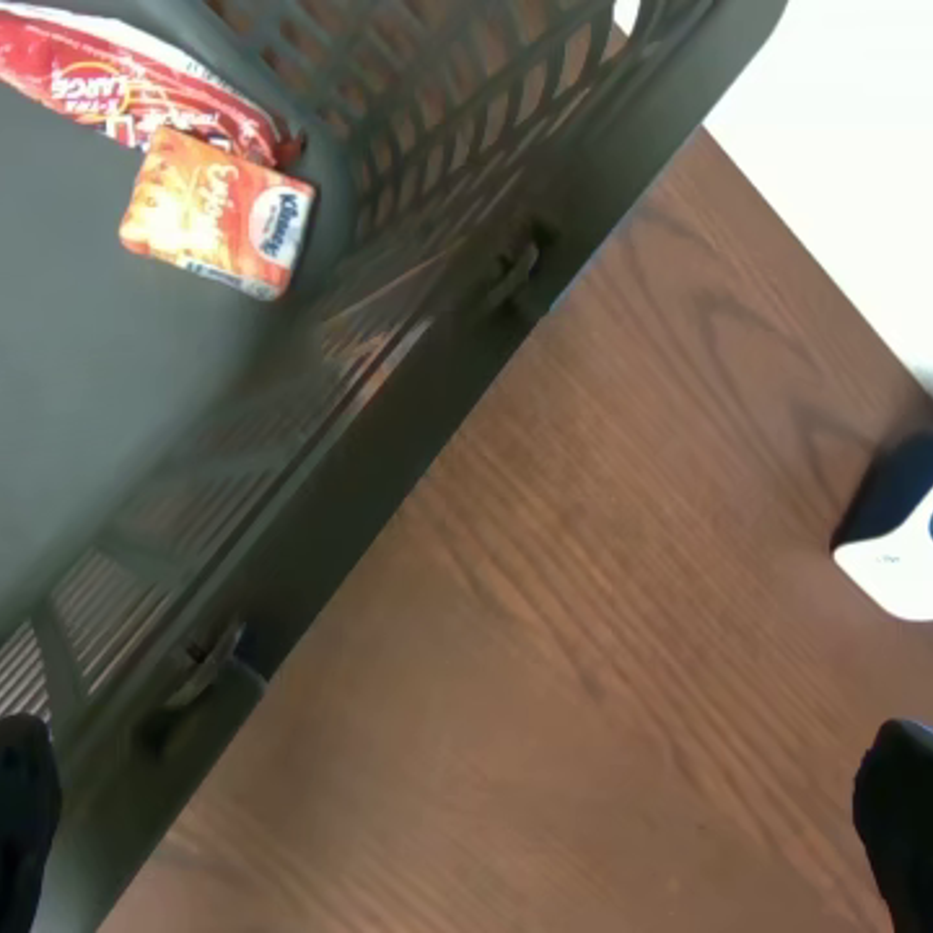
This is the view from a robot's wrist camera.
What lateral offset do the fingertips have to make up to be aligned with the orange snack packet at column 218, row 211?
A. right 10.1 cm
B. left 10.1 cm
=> B. left 10.1 cm
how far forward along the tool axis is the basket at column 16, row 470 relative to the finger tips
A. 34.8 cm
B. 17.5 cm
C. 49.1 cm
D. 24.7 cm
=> D. 24.7 cm
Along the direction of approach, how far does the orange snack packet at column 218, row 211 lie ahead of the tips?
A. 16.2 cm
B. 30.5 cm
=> B. 30.5 cm
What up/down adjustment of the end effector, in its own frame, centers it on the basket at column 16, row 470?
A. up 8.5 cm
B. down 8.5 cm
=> B. down 8.5 cm
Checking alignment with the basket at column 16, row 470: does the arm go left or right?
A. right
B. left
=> B. left
